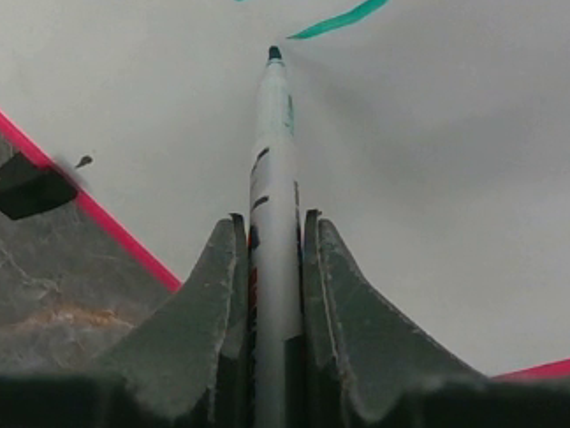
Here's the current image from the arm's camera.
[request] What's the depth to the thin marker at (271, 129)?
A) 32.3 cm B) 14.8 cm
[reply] B
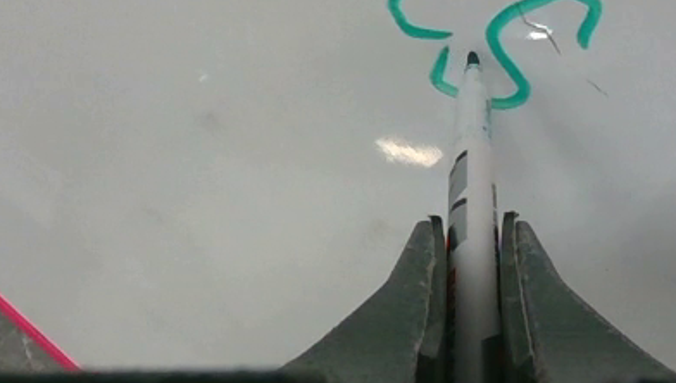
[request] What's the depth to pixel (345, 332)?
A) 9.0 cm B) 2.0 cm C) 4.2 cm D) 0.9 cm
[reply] A
